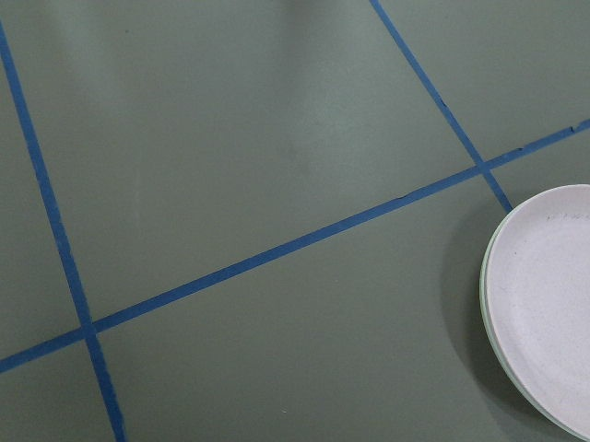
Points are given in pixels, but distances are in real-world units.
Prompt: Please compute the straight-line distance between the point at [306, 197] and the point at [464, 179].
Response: ~0.163 metres

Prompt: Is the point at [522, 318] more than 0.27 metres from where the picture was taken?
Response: Yes

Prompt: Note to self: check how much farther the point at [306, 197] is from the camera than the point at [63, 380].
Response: ~0.072 metres

